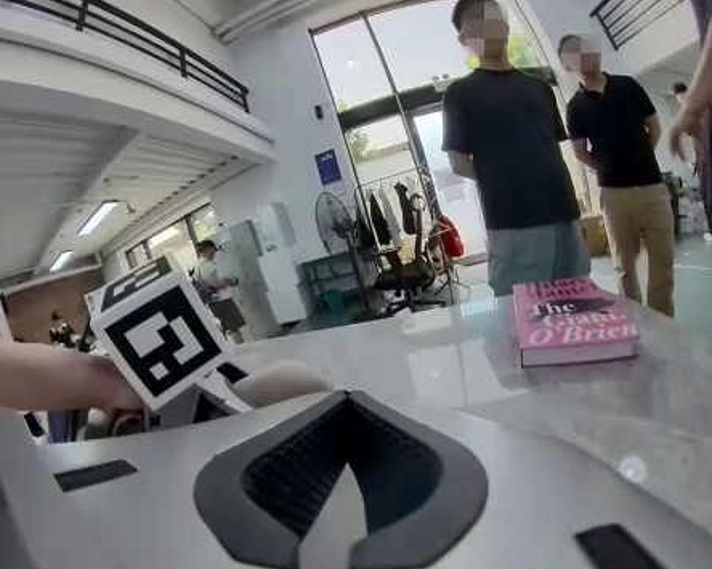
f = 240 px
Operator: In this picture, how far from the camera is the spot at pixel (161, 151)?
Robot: ~210.8 cm.
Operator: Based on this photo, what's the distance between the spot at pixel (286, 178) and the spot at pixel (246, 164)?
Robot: ~70.5 cm.
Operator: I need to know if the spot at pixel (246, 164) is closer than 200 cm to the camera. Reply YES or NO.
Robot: NO.
